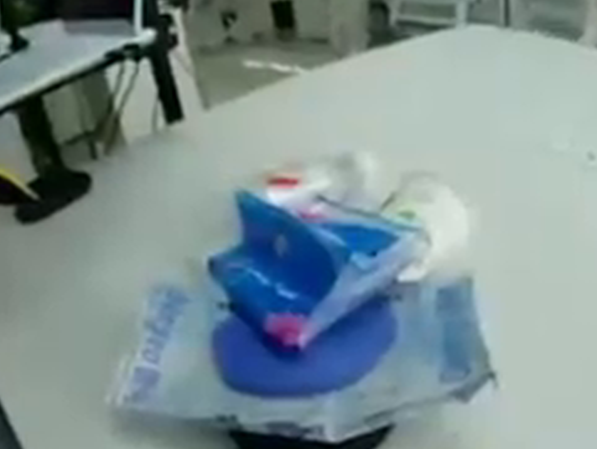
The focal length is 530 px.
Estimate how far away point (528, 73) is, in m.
0.751
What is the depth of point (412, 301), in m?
0.313
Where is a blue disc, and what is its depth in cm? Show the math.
Position in the image: (348, 348)
Edges: (216, 362), (393, 341)
Span in the image = √((393 − 216)² + (362 − 341)²) = 178 px
Actual span ≈ 10.3 cm
Distance = focal length × actual span ÷ span in the image = 530 × 10.3 ÷ 178 = 30.7 cm
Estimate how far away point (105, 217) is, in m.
0.534
